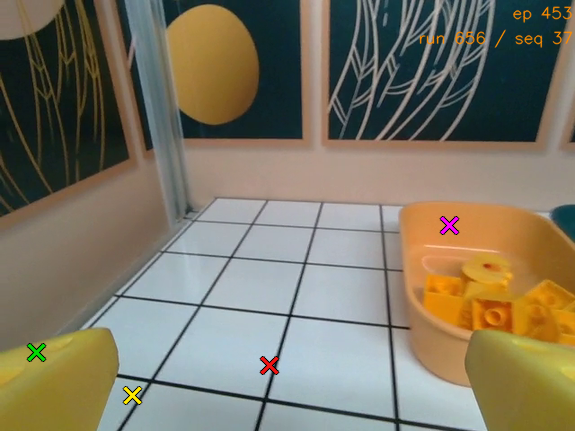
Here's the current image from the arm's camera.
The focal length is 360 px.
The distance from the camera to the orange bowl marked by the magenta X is 45 cm.
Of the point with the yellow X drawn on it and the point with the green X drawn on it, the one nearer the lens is the point with the green X drawn on it.
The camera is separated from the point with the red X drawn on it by 31 cm.
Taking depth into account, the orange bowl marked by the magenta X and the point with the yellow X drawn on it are 40 cm apart.
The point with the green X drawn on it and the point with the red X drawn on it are 26 cm apart.
